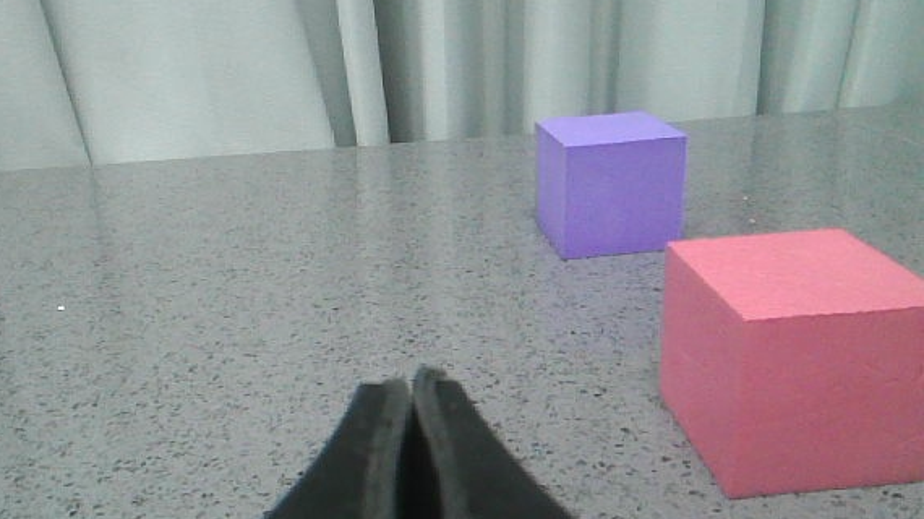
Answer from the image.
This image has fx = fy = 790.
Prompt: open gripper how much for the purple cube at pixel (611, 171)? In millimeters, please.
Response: 75

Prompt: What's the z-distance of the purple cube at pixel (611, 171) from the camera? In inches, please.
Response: 15.3

